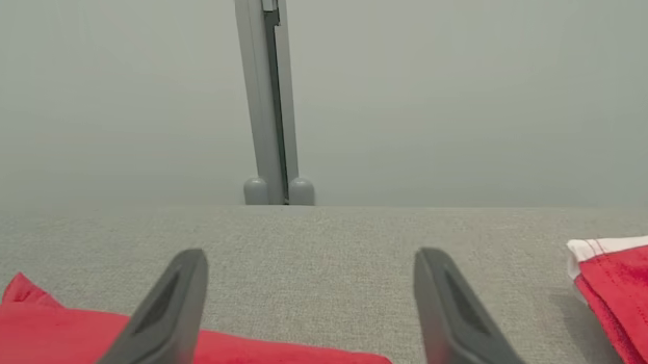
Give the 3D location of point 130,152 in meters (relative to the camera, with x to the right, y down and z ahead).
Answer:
(-0.313, -0.047, 0.817)

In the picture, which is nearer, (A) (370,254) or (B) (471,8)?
(A) (370,254)

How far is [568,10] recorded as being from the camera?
662 millimetres

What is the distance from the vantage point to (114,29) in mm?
729

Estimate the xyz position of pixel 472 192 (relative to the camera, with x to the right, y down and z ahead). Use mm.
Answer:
(223, 17, 789)

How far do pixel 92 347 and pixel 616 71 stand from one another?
70.0 centimetres

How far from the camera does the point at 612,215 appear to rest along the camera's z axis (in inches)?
17.79

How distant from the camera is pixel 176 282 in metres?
0.092

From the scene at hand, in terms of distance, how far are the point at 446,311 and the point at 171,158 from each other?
77.7 cm

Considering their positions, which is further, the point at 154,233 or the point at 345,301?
the point at 154,233

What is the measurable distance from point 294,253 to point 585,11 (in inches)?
20.04

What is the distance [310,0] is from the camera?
689 mm

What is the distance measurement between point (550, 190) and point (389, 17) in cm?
34.8

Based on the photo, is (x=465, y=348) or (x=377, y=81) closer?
(x=465, y=348)

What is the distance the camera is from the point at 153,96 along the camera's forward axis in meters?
0.770

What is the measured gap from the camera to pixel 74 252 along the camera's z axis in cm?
41.0

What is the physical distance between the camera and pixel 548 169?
2.489 ft

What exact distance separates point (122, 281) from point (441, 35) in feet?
1.690

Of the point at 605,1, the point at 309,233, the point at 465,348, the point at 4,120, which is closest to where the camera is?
the point at 465,348

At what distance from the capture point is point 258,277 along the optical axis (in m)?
0.364

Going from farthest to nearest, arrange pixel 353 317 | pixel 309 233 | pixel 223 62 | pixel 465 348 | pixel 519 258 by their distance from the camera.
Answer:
pixel 223 62
pixel 309 233
pixel 519 258
pixel 353 317
pixel 465 348

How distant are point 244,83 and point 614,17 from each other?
19.14 inches

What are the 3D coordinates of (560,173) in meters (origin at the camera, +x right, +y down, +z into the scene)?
(0.340, -0.012, 0.760)
